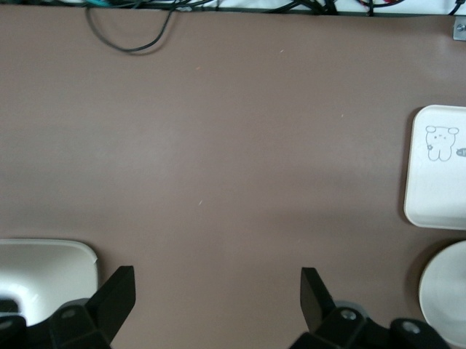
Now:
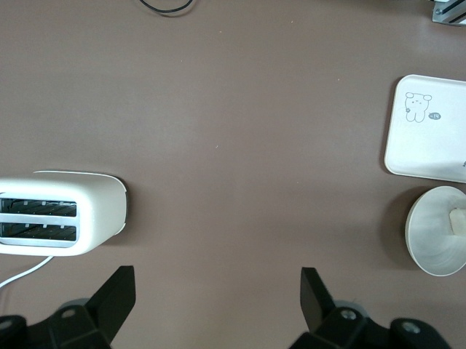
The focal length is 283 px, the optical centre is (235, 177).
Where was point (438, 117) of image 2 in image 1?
out of view
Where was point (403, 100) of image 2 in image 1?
[424, 136]
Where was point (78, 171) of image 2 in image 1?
[40, 238]
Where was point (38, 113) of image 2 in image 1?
out of view
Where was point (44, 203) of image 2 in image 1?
out of view
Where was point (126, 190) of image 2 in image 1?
[96, 258]
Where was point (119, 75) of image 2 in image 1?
[82, 126]
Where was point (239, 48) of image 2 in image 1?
[220, 86]
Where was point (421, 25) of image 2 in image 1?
[439, 45]
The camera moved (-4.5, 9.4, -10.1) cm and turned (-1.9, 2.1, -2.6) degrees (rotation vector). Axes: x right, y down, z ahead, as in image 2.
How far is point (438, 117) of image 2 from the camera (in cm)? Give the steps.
Same point in image 1: out of view, so can't triangulate
Estimated depth ≈ 62.5 cm
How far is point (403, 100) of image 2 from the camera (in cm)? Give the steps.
Same point in image 1: (424, 136)
Lens distortion: small
Corrected for the turn = (424, 136) rotated by (1.9, -2.1, 2.6) degrees = (412, 136)
Parallax in y = 136 - 100 = 36 px
Pixels from centre = 136 - 177 = -41 px
Depth = (focal length * move down - pixels from centre * move ahead) / parallax = (283 * 9.4 - (-41) * (-10.1)) / 36 = (2660.2 - 414.1) / 36 = 2246.1 / 36 = 62.4 cm
